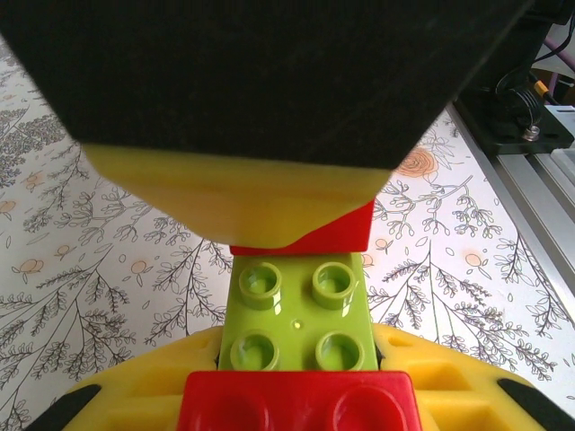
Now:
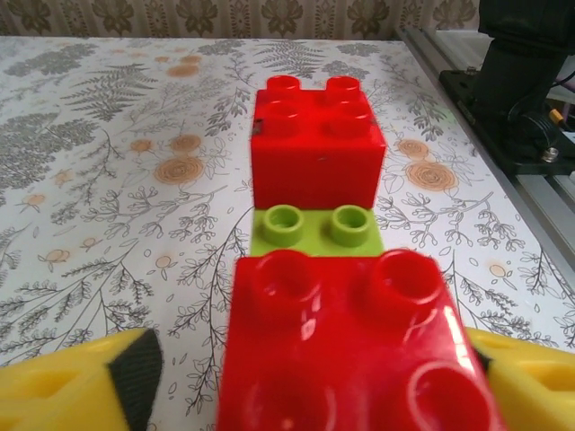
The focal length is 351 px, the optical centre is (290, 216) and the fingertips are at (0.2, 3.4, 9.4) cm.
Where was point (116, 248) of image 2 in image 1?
[90, 254]
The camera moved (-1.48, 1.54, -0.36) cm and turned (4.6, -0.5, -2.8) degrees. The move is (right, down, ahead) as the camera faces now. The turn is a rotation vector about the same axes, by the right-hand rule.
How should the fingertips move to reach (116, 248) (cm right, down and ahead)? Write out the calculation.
Same point in image 1: (90, 254)
Lens distortion: small
With the camera's turn undone = (90, 254) rotated by (-4.6, 0.5, 2.8) degrees = (90, 273)
Disparity in x = 90 − 116 = -26 px
Pixels from centre = 90 − 290 = -200 px
Depth = (focal length × move right − pixels from centre × move ahead) ÷ disparity = (351 × (-1.48) − (-200) × (-0.36)) ÷ (-26) = (-519.48 − 72) ÷ (-26) = -591.48 ÷ (-26) = 22.7 cm
Right of the camera ≈ -11.4 cm
Down from the camera ≈ 2.1 cm
From the fingertips = (right, down, depth) − fingertips = (-11.4, 2.1, 22.7) − (0.2, 3.4, 9.4) = (-11.6, -1.3, 13.3) cm
Between the fingers? no
